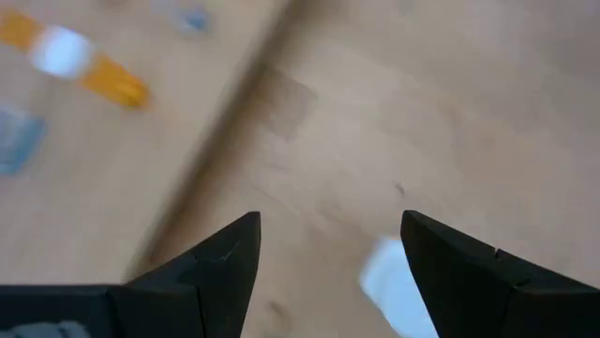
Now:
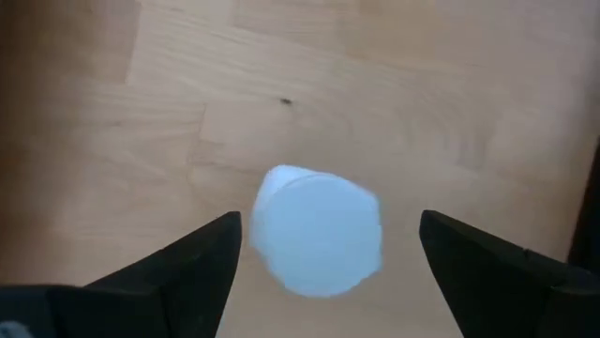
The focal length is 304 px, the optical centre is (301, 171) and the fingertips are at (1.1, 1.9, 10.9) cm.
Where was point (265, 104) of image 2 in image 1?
[384, 185]
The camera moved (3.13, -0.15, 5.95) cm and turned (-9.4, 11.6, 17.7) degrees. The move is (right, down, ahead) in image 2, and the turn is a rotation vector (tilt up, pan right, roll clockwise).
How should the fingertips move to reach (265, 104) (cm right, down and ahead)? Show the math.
Same point in image 1: (384, 185)
Lens distortion: small
Corrected for the turn = (384, 185) rotated by (9.4, -11.6, -17.7) degrees = (315, 120)
Parallax in x = 315 − 265 = 50 px
Pixels from centre = 315 − 301 = 14 px
Depth = (focal length × move right − pixels from centre × move ahead) ÷ parallax = (304 × 3.13 − 14 × 5.95) ÷ 50 = (951.52 − 83.3) ÷ 50 = 868.22 ÷ 50 = 17.4 cm
Right of the camera = (x − centre x) × depth ÷ focal length = (265 − 301) × 17.4 ÷ 304 = -2.1 cm
Down from the camera = (y − centre y) × depth ÷ focal length = (104 − 171) × 17.4 ÷ 304 = -3.8 cm
From the fingertips = (right, down, depth) − fingertips = (-2.1, -3.8, 17.4) − (1.1, 1.9, 10.9) = (-3.2, -5.7, 6.5) cm
Between the fingers? no
